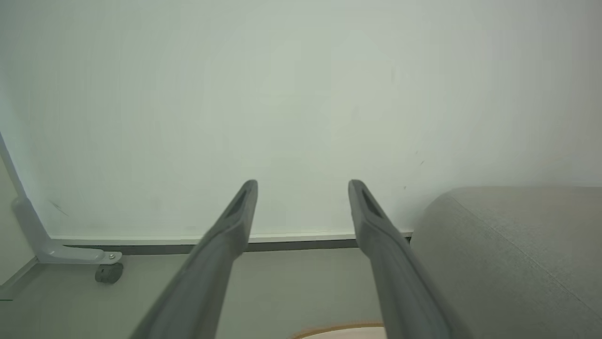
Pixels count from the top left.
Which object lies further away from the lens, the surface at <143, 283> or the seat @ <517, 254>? the surface at <143, 283>
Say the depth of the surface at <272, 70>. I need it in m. 0.528 m
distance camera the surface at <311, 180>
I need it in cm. 67.7 cm
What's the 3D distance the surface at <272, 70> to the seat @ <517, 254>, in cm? 64.3 cm
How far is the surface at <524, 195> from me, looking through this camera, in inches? 22.5 in
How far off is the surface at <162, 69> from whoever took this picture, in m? 0.489 m
